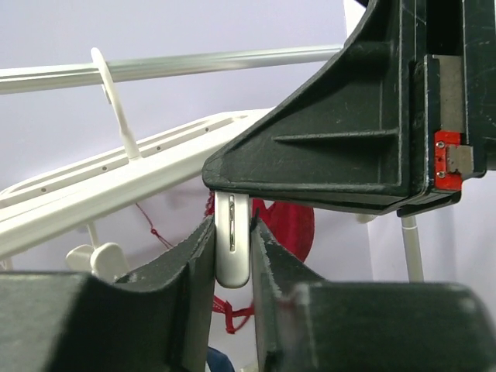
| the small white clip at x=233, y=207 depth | 135 millimetres |
